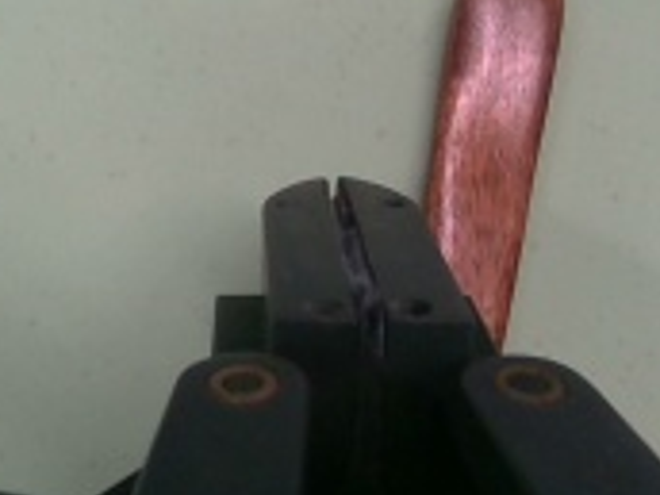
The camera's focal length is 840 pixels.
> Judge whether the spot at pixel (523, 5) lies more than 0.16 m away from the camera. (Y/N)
N
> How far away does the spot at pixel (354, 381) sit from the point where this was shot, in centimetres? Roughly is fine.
8 cm
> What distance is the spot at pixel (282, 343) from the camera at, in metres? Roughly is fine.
0.08 m
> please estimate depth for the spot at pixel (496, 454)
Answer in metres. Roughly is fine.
0.07 m
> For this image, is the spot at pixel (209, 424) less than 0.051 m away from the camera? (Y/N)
N
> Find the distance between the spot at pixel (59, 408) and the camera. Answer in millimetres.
120 mm
